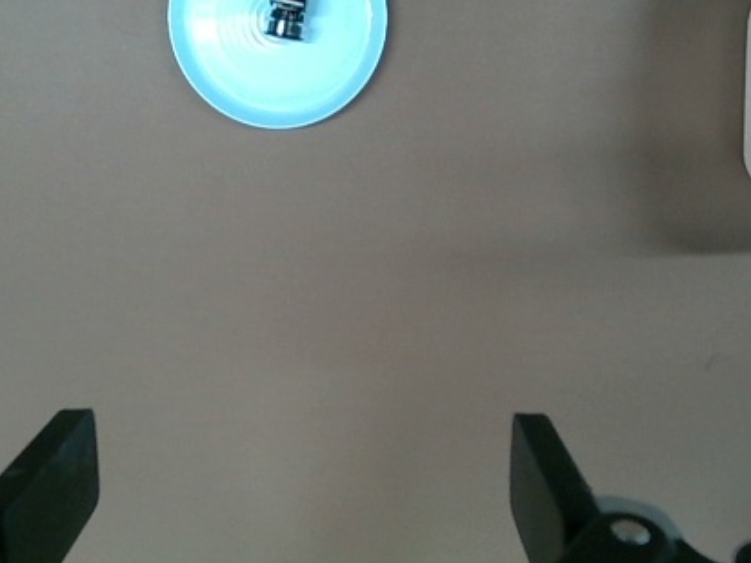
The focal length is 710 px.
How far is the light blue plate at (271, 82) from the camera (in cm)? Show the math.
Physical span ≈ 18.3 cm
Edges: (170, 17), (386, 17)
Span in pixels = 386 - 170 = 216 px
Distance = focal length · physical span / span in pixels = 710 · 18.3 / 216 = 60.2 cm
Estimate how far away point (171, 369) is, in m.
0.662
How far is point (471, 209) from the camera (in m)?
0.631
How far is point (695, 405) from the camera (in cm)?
65.5
